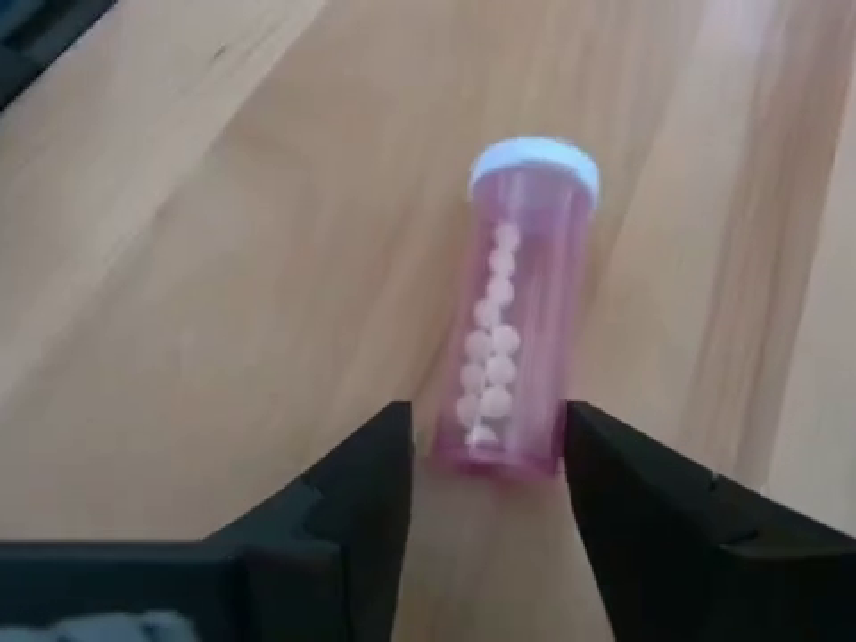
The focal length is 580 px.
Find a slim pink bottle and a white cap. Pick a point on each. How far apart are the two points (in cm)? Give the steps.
Slim pink bottle: pixel (532, 188), depth ≈ 11.1 cm
White cap: pixel (528, 150), depth ≈ 10.9 cm
Gap across the image ≈ 0.7 cm
Depth gap = 11.1 - 10.9 = 0.2 cm
Straight-line distance = √(gap across the image² + depth gap²) = √(0.7² + 0.2²) = 0.7 cm
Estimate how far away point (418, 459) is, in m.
0.111
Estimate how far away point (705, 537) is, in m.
0.060
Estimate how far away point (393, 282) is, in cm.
12.4
